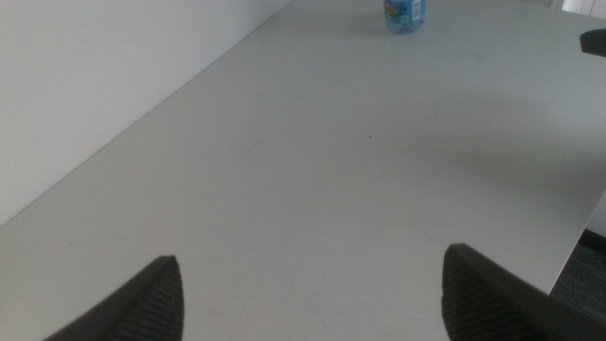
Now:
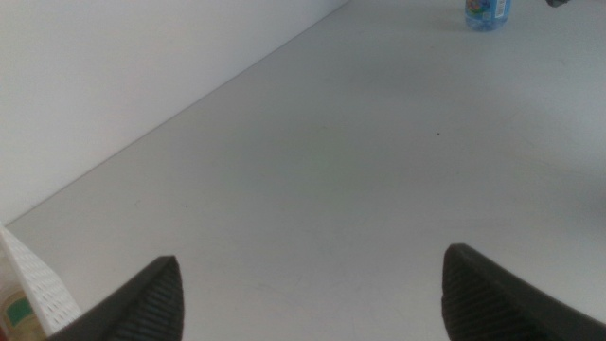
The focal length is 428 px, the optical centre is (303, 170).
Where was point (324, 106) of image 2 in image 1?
[259, 120]
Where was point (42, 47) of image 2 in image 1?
out of view
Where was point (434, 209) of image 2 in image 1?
[373, 211]
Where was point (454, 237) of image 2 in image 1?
[394, 235]
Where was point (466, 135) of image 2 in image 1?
[396, 136]
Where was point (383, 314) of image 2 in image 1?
[333, 321]
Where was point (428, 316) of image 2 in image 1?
[376, 318]
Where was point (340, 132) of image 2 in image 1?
[277, 144]
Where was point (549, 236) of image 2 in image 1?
[480, 224]
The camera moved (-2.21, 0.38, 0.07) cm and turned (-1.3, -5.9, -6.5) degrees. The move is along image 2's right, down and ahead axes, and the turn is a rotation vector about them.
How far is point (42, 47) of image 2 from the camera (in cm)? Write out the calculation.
Same point in image 1: out of view, so can't triangulate
Depth by eye ~ 51.6 cm
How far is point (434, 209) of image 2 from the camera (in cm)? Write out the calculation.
Same point in image 1: (373, 211)
Lens distortion: small
Without the rotation = (373, 211) rotated by (1.3, 5.9, 6.5) degrees = (414, 212)
Disparity in x = 414 - 434 = -20 px
Pixels from centre = 414 - 303 = 111 px
Depth = (focal length * move right - pixels from centre * move ahead) / disparity = (428 * (-2.21) - 111 * 0.07) / (-20) = (-945.88 - 7.77) / (-20) = -953.65 / (-20) = 47.7 cm
